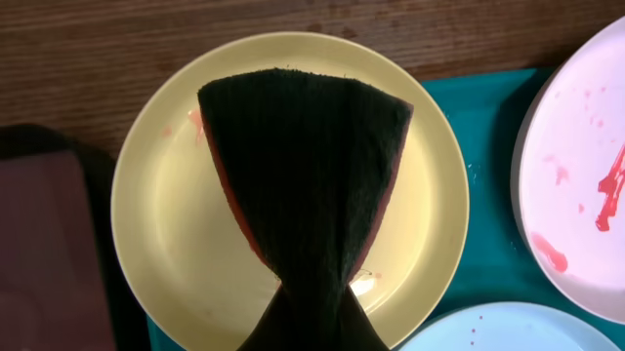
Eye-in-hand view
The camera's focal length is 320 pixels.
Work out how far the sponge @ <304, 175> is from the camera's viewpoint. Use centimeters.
The camera sees the sponge @ <304, 175> at a depth of 5.8cm.
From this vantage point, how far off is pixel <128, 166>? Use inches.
Looking through the camera, pixel <128, 166> is about 6.0in away.
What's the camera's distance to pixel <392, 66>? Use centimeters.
The z-distance from the camera to pixel <392, 66> is 15.9cm.
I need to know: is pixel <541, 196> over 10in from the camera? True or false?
False
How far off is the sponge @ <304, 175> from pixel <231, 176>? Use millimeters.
A straight line from pixel <231, 176> to the sponge @ <304, 175> would be 14mm long.
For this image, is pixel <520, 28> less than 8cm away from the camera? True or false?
False
